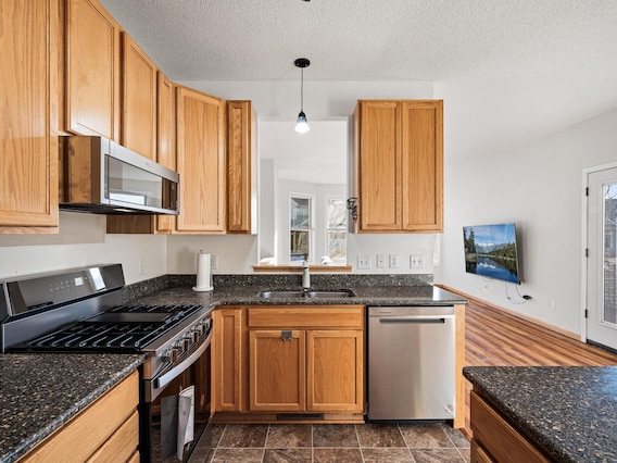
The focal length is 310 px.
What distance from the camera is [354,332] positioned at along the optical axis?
209 cm

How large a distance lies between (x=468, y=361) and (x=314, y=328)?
2166mm

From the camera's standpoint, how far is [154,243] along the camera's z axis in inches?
97.5

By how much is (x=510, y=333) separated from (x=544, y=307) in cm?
75

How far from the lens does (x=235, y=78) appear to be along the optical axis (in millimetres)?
2626

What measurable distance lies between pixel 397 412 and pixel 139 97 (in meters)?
2.54

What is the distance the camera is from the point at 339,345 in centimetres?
210

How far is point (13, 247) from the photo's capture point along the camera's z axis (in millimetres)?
1313

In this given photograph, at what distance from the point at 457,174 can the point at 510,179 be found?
4.94 feet

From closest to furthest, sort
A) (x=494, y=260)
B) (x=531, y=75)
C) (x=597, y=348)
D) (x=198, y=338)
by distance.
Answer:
(x=198, y=338)
(x=531, y=75)
(x=597, y=348)
(x=494, y=260)

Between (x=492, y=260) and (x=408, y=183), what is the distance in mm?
3998

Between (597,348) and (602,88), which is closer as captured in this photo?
(602,88)

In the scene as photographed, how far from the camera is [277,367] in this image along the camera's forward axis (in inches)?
82.2

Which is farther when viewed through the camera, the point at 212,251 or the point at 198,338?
the point at 212,251

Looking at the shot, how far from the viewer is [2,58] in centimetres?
94

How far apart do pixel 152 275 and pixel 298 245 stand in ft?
14.4

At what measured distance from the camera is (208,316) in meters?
1.91

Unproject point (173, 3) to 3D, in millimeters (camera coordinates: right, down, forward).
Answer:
(-776, -1304, 1766)

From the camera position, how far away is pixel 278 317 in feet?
6.87

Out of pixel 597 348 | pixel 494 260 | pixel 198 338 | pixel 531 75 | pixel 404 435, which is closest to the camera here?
pixel 198 338

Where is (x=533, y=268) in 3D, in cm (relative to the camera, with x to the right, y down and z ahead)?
(339, 56, 472)

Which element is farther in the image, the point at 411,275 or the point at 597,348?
the point at 597,348

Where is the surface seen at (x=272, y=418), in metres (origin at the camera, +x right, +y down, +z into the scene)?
(-0.25, 1.30, 2.15)
